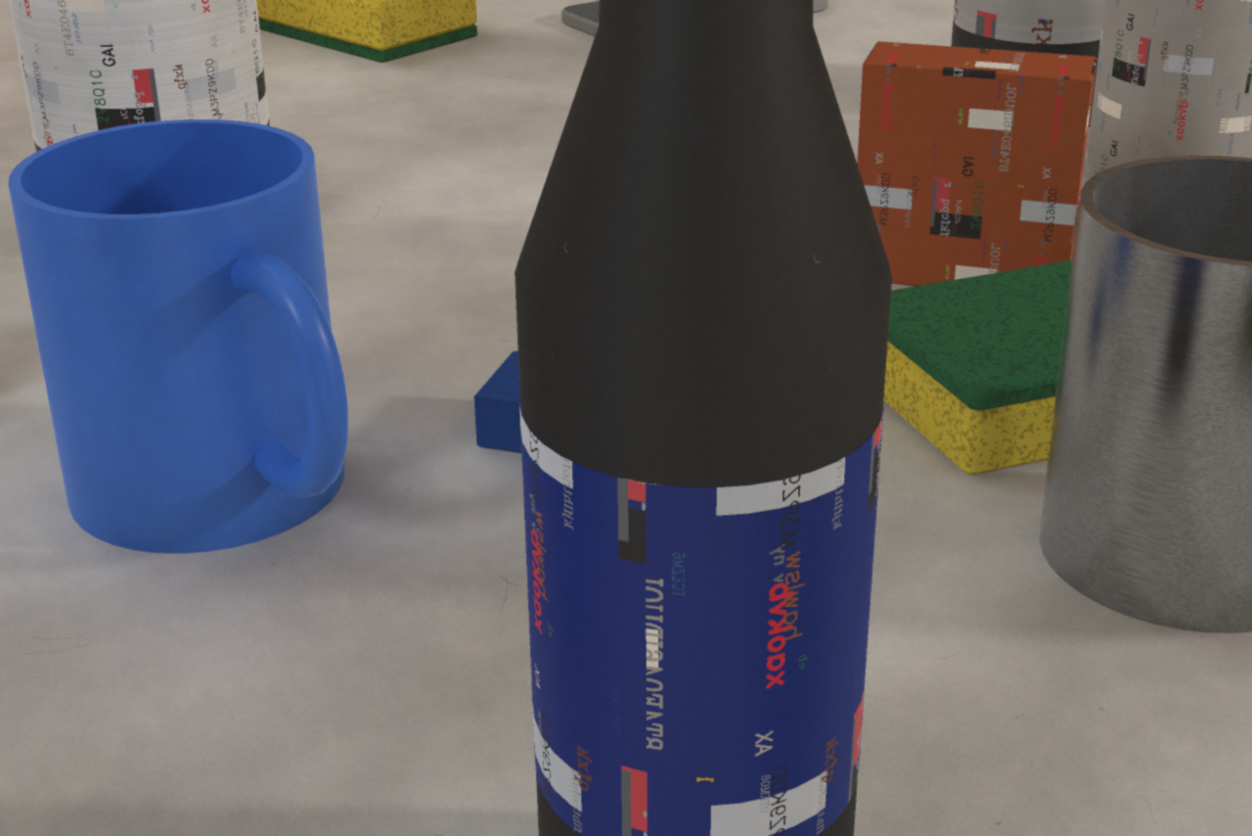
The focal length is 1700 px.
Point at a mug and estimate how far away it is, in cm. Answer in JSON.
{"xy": [184, 331], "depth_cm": 42.8}
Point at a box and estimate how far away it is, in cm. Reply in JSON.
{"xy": [972, 157], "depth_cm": 58.4}
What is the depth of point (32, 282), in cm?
43.8
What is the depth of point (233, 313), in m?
0.43
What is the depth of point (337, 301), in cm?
60.4
